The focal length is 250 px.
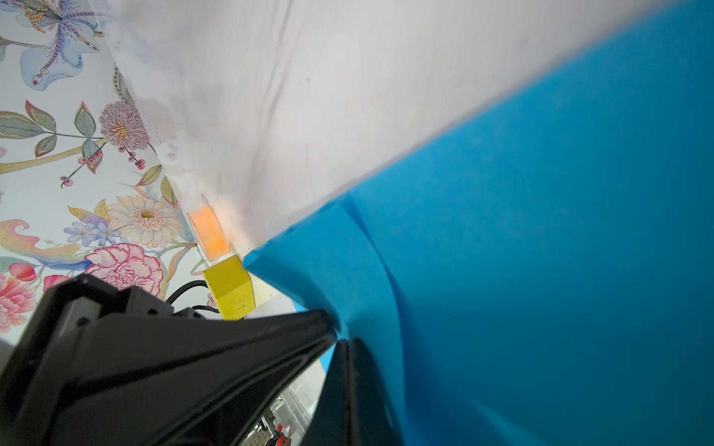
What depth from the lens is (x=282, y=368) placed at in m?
0.100

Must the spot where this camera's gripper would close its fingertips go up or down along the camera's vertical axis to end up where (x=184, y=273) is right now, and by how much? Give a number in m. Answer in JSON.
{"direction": "down", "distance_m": 0.102}

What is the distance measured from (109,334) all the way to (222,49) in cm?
9.8

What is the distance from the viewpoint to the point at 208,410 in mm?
78

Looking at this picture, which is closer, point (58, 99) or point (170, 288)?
point (58, 99)

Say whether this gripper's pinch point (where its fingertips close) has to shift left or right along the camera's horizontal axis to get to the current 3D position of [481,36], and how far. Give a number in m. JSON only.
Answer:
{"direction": "right", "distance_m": 0.018}

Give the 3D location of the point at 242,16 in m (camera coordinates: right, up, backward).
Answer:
(-0.030, 0.052, -0.071)

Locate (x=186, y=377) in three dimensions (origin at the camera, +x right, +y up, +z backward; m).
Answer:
(-0.050, -0.048, -0.077)

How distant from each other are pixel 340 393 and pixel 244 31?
0.328ft

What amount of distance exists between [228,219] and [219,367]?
133mm

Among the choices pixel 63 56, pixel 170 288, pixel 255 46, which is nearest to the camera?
pixel 255 46

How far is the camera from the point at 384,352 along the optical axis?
0.253 ft

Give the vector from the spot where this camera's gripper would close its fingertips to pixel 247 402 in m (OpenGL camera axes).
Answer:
(-0.040, -0.022, -0.006)

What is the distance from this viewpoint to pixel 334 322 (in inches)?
3.94

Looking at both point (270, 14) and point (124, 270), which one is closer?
point (270, 14)

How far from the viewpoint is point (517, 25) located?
0.095ft

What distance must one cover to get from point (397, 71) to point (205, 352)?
9.4cm

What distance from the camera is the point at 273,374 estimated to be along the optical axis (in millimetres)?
100

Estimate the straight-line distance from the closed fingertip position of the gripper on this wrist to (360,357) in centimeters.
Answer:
1.6

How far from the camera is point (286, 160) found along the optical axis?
0.275ft

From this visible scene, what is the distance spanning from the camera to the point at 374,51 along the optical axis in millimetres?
43

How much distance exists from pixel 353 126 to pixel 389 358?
64mm

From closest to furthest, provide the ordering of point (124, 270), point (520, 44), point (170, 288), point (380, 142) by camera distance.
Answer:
point (520, 44), point (380, 142), point (124, 270), point (170, 288)

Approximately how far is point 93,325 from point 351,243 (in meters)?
0.092

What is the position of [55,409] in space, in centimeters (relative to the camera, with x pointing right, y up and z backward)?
(-8.1, -5.2, -6.9)

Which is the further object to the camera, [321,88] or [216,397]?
[216,397]

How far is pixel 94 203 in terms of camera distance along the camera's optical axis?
1.686ft
